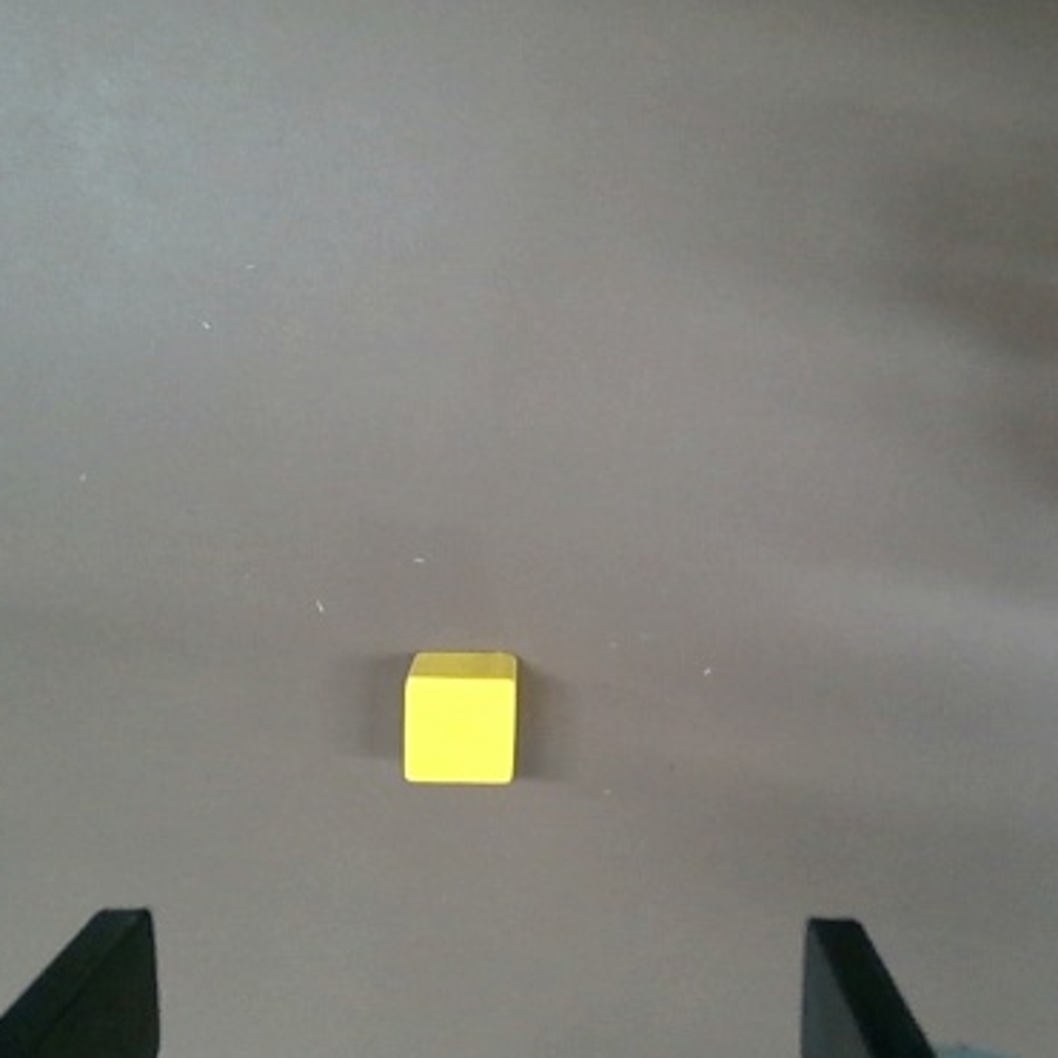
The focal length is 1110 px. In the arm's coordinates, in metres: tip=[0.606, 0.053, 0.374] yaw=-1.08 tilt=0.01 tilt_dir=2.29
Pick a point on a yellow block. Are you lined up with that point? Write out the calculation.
Yellow block: at (457, 694)
Spot straight below the gripper: (541, 574)
Offset right in the picture ≈ -0.037 m
Offset up in the picture ≈ -0.047 m
Picture right, in the arm's axes = (cos(yaw), sin(yaw)) = (cos(-1.08), sin(-1.08)) = (0.471, -0.882)
Picture up, in the arm's axes = (-sin(yaw), cos(yaw)) = (0.882, 0.471)
Move = offset right × picture right + offset up × picture up = -0.037 × (0.471, -0.882) + (-0.047) × (0.882, 0.471) = (-0.059, 0.010) m
Goal = tip + move = (0.606, 0.053) + (-0.059, 0.010) = (0.547, 0.063) m
Length of the move = √((-0.059)² + 0.010²) = 0.060 m
Lined up (within 0.02 m)? 0.060 ≥ 0.02, so no
